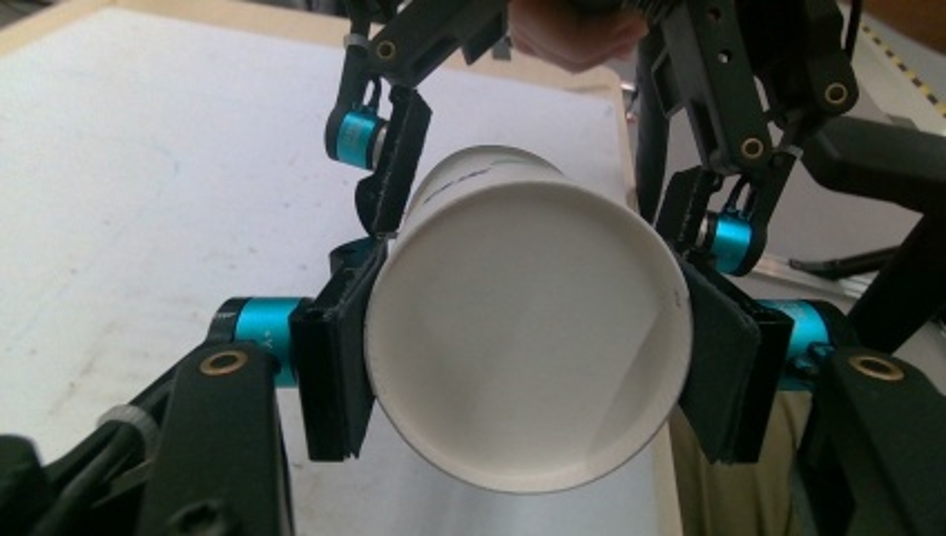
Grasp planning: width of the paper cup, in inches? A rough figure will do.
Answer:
About 2 inches.
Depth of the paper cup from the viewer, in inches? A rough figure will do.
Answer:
About 3 inches.
